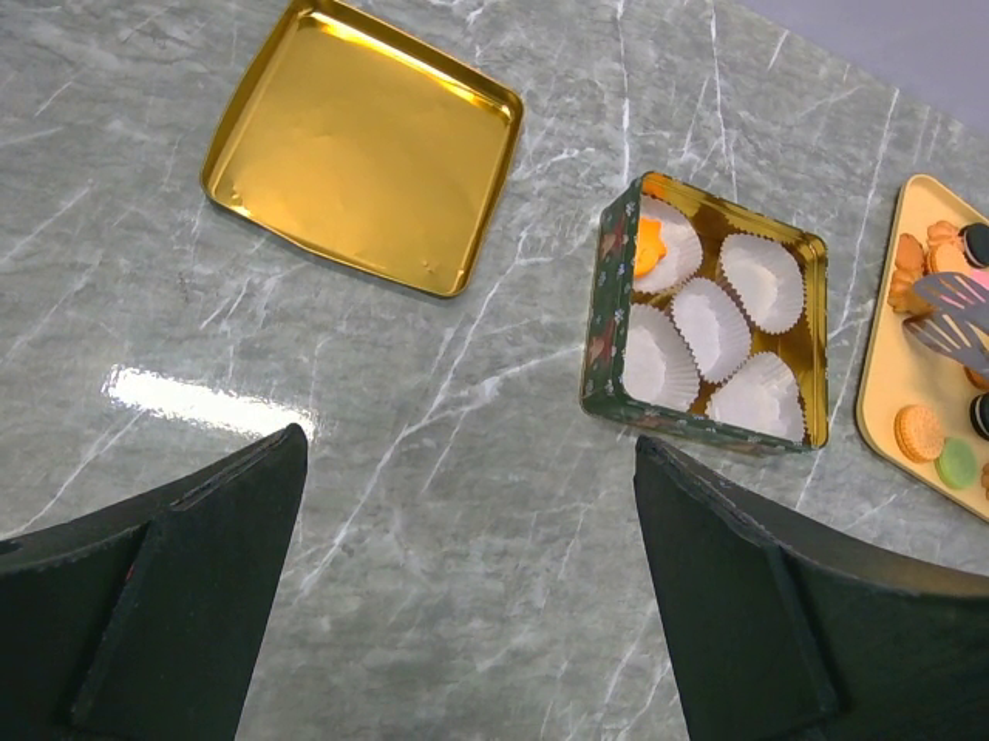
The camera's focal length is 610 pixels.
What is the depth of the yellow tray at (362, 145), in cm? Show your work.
True size ~ 18.3 cm
Edge pixels: (239, 83), (492, 209)
Size in pixels = sqrt((492 - 239)**2 + (209 - 83)**2) = 283 px
Depth = focal length * true size / size in pixels = 610 * 18.3 / 283 = 39.4 cm
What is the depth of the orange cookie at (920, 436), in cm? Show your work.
True size ~ 4.8 cm
Edge pixels: (920, 406), (920, 462)
Size in pixels = 462 - 406 = 56 px
Depth = focal length * true size / size in pixels = 610 * 4.8 / 56 = 52.3 cm
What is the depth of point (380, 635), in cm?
34.4
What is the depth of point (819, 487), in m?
0.478
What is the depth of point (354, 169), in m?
0.402
